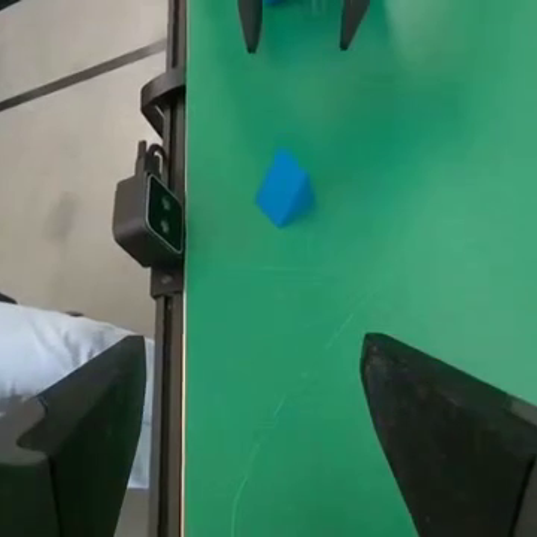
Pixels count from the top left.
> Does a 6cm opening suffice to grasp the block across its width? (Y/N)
Y
